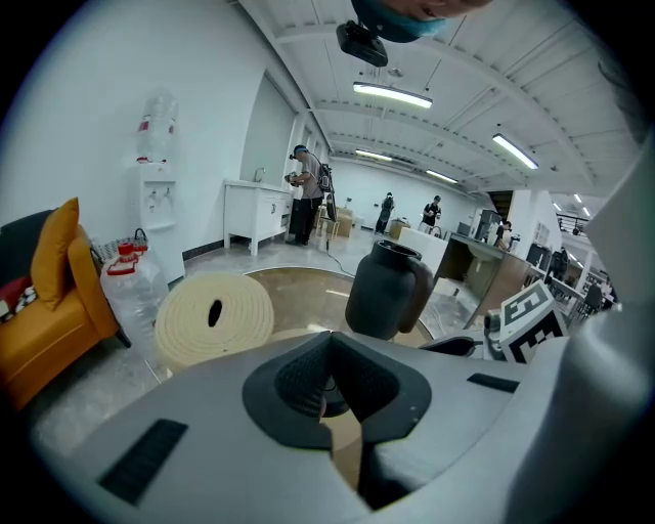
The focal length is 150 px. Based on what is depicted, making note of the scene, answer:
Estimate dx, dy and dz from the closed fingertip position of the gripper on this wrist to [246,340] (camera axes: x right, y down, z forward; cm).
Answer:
(-10.6, 4.3, 4.6)

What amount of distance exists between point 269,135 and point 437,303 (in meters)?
3.435

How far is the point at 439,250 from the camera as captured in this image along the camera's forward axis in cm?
245.7

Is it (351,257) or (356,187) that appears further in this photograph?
(356,187)

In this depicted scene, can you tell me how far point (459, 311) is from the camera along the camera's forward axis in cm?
137.5

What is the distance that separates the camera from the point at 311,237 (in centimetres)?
309.5

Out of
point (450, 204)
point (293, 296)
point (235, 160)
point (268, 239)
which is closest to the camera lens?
point (293, 296)

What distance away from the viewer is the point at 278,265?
64.19 inches

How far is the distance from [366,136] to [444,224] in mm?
4019

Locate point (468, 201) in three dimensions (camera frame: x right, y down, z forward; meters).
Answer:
(5.162, -2.145, 4.355)

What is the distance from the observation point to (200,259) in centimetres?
133.5

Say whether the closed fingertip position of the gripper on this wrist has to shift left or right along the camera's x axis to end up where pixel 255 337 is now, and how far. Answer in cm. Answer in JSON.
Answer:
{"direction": "left", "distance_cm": 9.7}

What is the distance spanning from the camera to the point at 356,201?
5.009 meters

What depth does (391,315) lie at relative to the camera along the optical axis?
10.50 inches

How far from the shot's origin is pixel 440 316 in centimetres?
123.8

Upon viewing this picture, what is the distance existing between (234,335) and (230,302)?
69 mm

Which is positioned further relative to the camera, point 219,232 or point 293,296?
point 219,232

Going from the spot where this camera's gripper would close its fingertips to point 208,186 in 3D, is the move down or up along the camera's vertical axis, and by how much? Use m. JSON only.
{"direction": "up", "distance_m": 0.803}

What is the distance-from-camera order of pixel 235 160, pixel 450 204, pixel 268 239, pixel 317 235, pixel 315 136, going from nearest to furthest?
pixel 235 160 < pixel 268 239 < pixel 317 235 < pixel 315 136 < pixel 450 204

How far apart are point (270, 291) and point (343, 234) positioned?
3.668m

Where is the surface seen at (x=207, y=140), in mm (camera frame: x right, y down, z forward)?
(-1181, -1148, 1032)

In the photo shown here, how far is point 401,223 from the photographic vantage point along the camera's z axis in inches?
183.04

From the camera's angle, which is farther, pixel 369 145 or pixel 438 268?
pixel 369 145

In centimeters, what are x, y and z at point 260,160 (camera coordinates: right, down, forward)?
(-109.5, -157.7, 209.1)

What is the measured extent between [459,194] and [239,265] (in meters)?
6.796

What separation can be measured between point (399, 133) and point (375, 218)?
8.827 feet

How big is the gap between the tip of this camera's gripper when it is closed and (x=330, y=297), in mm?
474
